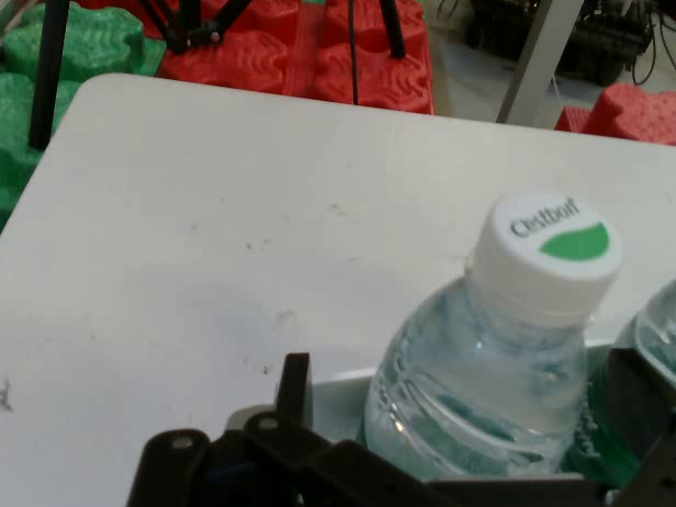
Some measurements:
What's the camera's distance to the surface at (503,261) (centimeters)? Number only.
15.2
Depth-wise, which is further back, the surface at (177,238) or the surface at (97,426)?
surface at (177,238)
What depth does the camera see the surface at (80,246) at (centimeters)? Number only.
38.5
